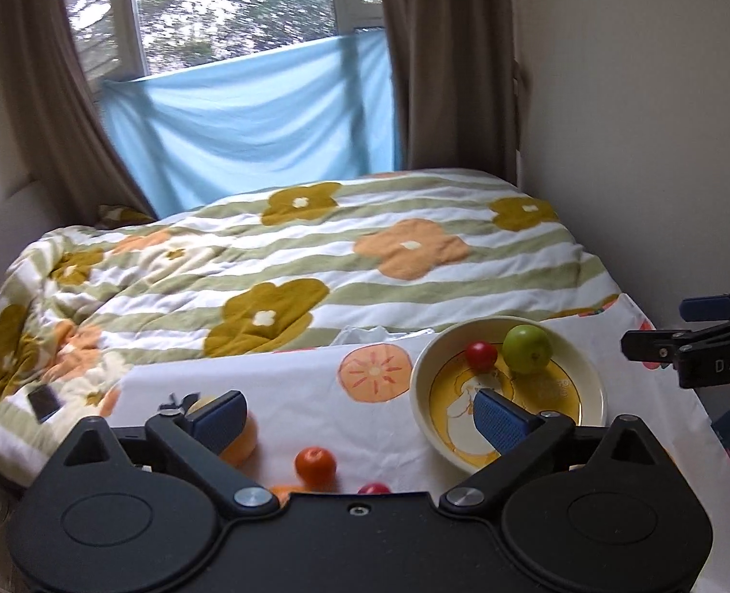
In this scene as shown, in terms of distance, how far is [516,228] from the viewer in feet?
3.09

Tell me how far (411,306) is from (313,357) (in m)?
0.37

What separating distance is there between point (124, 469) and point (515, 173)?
5.305 feet

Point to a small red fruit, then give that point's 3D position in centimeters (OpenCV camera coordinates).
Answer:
[481,356], at (12.2, 6.2, 36.1)

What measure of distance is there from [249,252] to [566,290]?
84.8 cm

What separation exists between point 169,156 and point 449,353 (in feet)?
5.19

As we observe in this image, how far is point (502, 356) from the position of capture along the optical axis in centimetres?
36.0

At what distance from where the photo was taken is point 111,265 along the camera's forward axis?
3.222ft

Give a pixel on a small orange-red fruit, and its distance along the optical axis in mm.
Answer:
(316, 465), 283 mm

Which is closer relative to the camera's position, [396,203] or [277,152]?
[396,203]

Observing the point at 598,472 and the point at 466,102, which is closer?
the point at 598,472

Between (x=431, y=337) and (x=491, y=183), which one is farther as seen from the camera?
(x=491, y=183)

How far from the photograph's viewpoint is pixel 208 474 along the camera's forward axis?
6.6 centimetres

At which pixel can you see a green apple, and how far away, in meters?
(527, 349), 0.334 meters

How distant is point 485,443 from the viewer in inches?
11.90

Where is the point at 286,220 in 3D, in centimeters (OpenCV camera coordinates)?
(-25.2, -24.5, 112.2)

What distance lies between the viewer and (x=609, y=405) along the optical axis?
1.028 feet

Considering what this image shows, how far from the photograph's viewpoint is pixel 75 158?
1.17 meters

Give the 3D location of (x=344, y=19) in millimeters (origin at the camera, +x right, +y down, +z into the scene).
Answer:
(-79, -1167, 1174)

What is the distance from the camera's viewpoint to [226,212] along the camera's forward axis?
47.54 inches
